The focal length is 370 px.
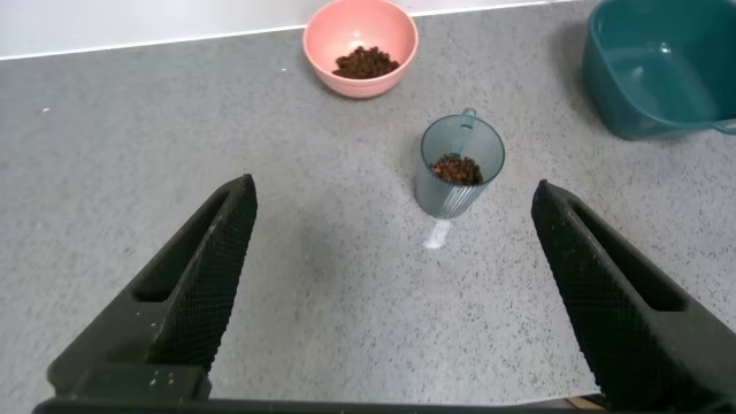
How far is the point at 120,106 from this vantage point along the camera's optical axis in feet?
1.75

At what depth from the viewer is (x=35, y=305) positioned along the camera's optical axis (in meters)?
0.43

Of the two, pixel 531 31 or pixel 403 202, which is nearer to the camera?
pixel 403 202

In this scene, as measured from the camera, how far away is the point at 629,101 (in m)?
0.42

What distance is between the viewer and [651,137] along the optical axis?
18.18 inches

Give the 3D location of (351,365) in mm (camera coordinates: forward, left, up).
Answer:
(398, 10, -171)

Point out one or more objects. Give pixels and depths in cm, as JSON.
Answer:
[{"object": "cup", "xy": [460, 167], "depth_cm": 43.9}]

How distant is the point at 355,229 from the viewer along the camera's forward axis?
456 millimetres

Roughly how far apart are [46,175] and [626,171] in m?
0.77

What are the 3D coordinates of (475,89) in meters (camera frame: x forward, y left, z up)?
(0.532, -0.164, 0.167)

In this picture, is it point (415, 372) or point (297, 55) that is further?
point (297, 55)

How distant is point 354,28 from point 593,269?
521 millimetres

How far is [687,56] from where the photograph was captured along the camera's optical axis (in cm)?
52.3

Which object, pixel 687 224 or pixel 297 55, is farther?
pixel 297 55

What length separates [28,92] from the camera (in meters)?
0.55

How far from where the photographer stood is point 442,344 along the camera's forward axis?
1.326 feet

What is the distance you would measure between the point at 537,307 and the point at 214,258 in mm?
415

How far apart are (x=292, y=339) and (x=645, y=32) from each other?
0.64 m
